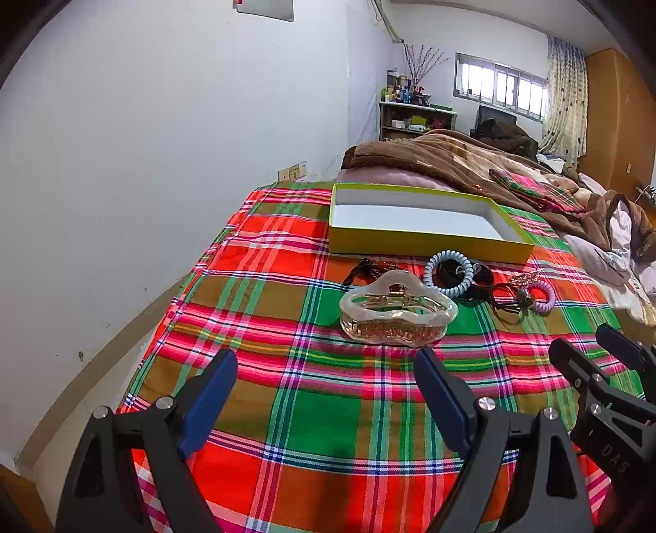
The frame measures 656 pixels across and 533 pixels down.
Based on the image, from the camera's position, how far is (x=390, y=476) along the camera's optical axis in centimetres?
11.3

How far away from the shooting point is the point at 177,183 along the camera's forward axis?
0.75 m

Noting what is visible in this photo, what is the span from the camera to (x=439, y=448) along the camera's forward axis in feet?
0.40

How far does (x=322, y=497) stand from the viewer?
0.347 ft

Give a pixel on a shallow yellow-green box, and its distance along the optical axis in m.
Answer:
[426, 245], 0.265 m

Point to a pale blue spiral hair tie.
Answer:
(448, 273)

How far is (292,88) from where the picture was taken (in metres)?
1.02

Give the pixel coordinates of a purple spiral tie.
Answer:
[542,296]

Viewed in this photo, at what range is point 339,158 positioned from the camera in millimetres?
1666

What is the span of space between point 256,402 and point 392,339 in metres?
0.11

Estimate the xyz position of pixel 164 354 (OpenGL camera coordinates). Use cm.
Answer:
(-13.6, -6.2, -17.8)

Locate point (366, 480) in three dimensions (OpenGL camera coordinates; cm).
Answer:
(2.5, -11.6, -11.2)

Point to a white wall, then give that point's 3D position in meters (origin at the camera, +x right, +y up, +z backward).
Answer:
[164,144], at (-0.542, 0.469, -0.636)

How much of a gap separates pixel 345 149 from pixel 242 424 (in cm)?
191.1

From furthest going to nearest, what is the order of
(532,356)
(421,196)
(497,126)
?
(497,126), (421,196), (532,356)

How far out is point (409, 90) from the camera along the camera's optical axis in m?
1.92

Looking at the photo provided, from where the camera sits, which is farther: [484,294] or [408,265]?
[408,265]

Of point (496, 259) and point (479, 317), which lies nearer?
point (479, 317)

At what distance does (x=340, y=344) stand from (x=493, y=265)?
0.22m

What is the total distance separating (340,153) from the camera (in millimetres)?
1665

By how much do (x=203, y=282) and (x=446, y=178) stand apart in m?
0.58
